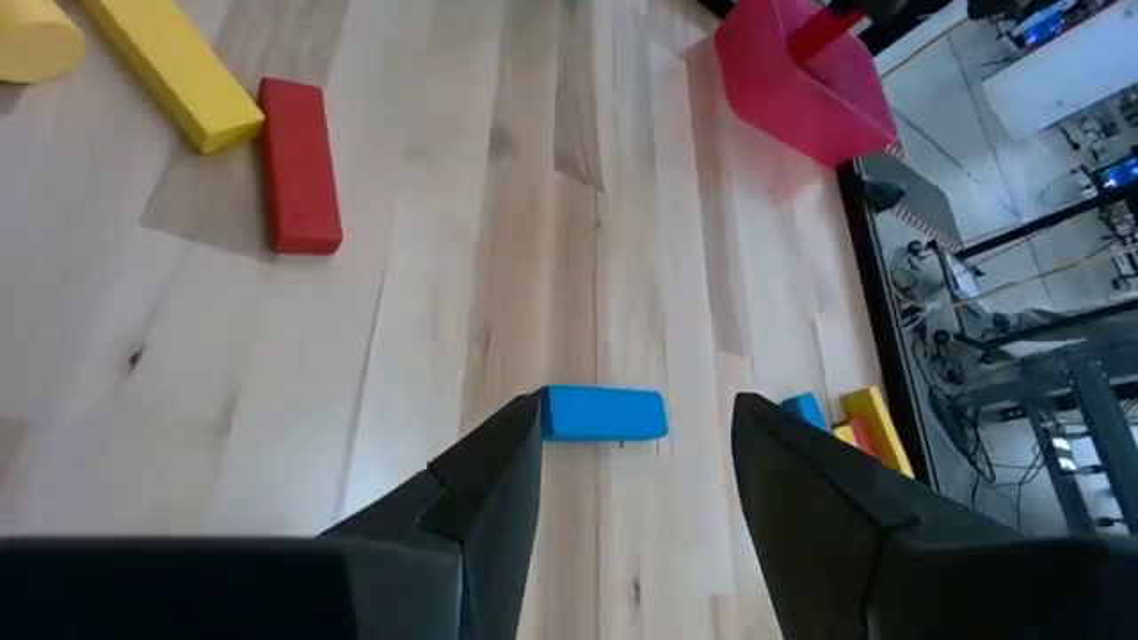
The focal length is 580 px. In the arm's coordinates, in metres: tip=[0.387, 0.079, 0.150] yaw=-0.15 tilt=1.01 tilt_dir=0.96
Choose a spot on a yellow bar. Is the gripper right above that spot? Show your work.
Yellow bar: pixel (863, 402)
Where the gripper would land: (375, 531)
Error right in the picture ≈ 0.355 m
Error up in the picture ≈ 0.125 m
Picture right, in the arm's axes = (cos(yaw), sin(yaw)) = (cos(-0.15), sin(-0.15)) = (0.989, -0.149)
Picture up, in the arm's axes = (-sin(yaw), cos(yaw)) = (0.149, 0.989)
Move = error right * picture right + error up * picture up = 0.355 * (0.989, -0.149) + 0.125 * (0.149, 0.989) = (0.370, 0.071) m
New position = tip + move = (0.387, 0.079) + (0.370, 0.071) = (0.757, 0.150) m
Length of the move = sqrt(0.370^2 + 0.071^2) = 0.377 m
Lined up (within 0.02 m)? 0.377 >= 0.02, so no
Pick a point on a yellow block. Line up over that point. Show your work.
Yellow block: pixel (152, 32)
Where the gripper would land: (375, 531)
Error right in the picture ≈ -0.122 m
Error up in the picture ≈ 0.166 m
Picture right, in the arm's axes = (cos(yaw), sin(yaw)) = (cos(-0.15), sin(-0.15)) = (0.989, -0.149)
Picture up, in the arm's axes = (-sin(yaw), cos(yaw)) = (0.149, 0.989)
Move = error right * picture right + error up * picture up = -0.122 * (0.989, -0.149) + 0.166 * (0.149, 0.989) = (-0.096, 0.182) m
New position = tip + move = (0.387, 0.079) + (-0.096, 0.182) = (0.291, 0.261) m
Length of the move = sqrt((-0.096)^2 + 0.182^2) = 0.206 m
Already lined up (within 0.02 m)? 0.206 >= 0.02, so no
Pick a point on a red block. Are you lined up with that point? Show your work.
Red block: pixel (306, 232)
Where the gripper would land: (375, 531)
Error right in the picture ≈ -0.051 m
Error up in the picture ≈ 0.106 m
Picture right, in the arm's axes = (cos(yaw), sin(yaw)) = (cos(-0.15), sin(-0.15)) = (0.989, -0.149)
Picture up, in the arm's axes = (-sin(yaw), cos(yaw)) = (0.149, 0.989)
Move = error right * picture right + error up * picture up = -0.051 * (0.989, -0.149) + 0.106 * (0.149, 0.989) = (-0.035, 0.112) m
New position = tip + move = (0.387, 0.079) + (-0.035, 0.112) = (0.352, 0.191) m
Length of the move = sqrt((-0.035)^2 + 0.112^2) = 0.117 m
Lined up (within 0.02 m)? 0.117 >= 0.02, so no
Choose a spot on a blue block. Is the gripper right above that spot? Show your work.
Blue block: pixel (591, 415)
Where the gripper would land: (375, 531)
Error right in the picture ≈ 0.092 m
Error up in the picture ≈ 0.061 m
Picture right, in the arm's axes = (cos(yaw), sin(yaw)) = (cos(-0.15), sin(-0.15)) = (0.989, -0.149)
Picture up, in the arm's axes = (-sin(yaw), cos(yaw)) = (0.149, 0.989)
Move = error right * picture right + error up * picture up = 0.092 * (0.989, -0.149) + 0.061 * (0.149, 0.989) = (0.100, 0.047) m
New position = tip + move = (0.387, 0.079) + (0.100, 0.047) = (0.487, 0.126) m
Length of the move = sqrt(0.100^2 + 0.047^2) = 0.110 m
Lined up (within 0.02 m)? 0.110 >= 0.02, so no
